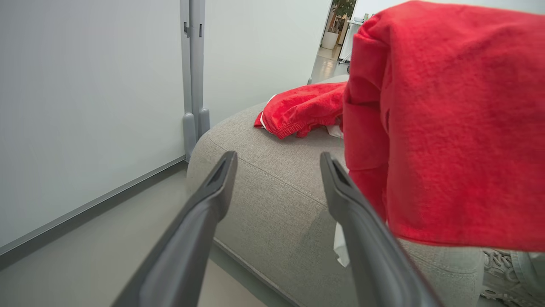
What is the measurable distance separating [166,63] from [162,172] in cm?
39.6

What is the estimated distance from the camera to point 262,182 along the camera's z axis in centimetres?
35.6

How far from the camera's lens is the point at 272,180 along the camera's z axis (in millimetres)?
353

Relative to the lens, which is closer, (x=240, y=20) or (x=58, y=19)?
(x=58, y=19)

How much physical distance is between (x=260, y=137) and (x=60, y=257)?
21.96 inches

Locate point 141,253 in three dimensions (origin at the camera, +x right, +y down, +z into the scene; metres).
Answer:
(-0.331, 0.268, 0.507)

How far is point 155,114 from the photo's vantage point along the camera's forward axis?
582mm

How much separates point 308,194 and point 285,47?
897 millimetres

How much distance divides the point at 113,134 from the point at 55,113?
12.5 cm

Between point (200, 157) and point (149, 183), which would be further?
point (149, 183)

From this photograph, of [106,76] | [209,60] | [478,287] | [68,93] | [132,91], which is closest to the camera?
[478,287]

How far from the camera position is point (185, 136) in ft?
2.321

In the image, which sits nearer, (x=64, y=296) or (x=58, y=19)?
(x=58, y=19)

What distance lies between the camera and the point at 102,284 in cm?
43.4

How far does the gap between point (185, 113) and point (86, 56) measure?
300 mm

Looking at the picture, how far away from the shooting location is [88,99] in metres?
0.428

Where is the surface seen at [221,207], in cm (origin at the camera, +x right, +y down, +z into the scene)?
(-2.2, 2.5, 8.6)

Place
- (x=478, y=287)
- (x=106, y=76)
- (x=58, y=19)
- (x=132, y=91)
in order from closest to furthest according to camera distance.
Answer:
(x=478, y=287) < (x=58, y=19) < (x=106, y=76) < (x=132, y=91)

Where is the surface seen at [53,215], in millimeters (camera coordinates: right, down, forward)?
(-511, 162, 450)

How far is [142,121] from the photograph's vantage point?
1.828 feet

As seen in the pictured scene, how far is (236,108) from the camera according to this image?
2.971ft

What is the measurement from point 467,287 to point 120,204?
31.51 inches

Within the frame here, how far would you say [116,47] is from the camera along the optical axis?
43.4 centimetres
